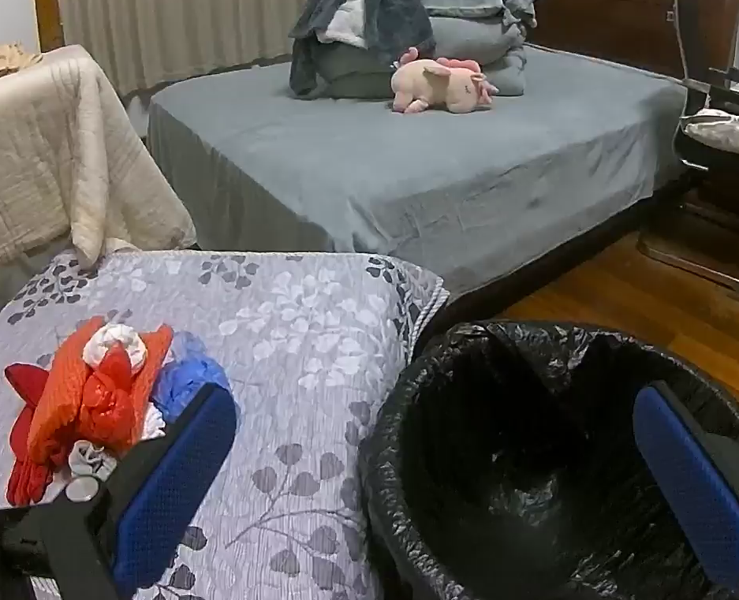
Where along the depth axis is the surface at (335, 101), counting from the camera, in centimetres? The camera is separated from the surface at (335, 101) by 156.2 cm.
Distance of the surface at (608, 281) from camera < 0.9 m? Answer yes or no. no
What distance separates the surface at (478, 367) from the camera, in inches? The distance between the lens and the surface at (478, 367) is 17.5 in.
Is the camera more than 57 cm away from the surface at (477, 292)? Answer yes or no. yes
